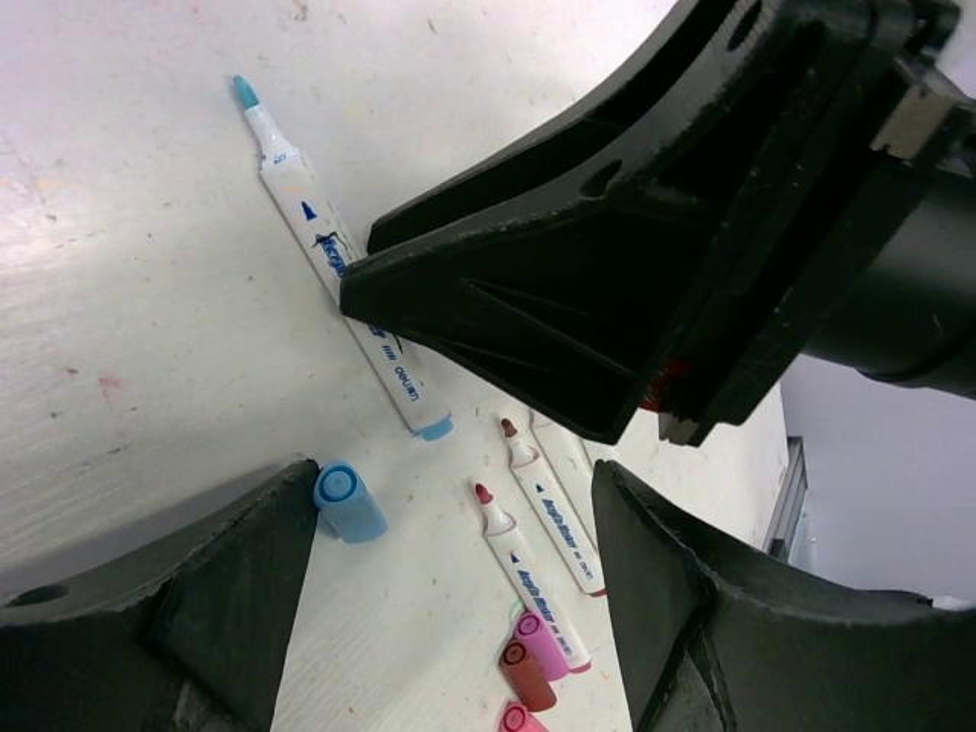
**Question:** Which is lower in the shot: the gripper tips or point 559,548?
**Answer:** Point 559,548 is lower in the shot.

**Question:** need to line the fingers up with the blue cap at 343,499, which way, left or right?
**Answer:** I'm going with left.

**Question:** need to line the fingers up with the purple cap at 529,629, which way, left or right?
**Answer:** I'm going with right.

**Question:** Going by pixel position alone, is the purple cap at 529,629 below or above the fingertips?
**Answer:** The purple cap at 529,629 appears below the fingertips in the picture.

